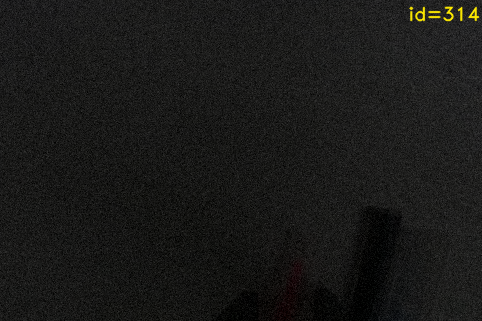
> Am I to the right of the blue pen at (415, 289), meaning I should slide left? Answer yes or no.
No
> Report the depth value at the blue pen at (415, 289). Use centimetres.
14.6
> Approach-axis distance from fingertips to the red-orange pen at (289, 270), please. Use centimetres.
0.6
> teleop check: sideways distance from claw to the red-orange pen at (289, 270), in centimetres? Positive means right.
0.1
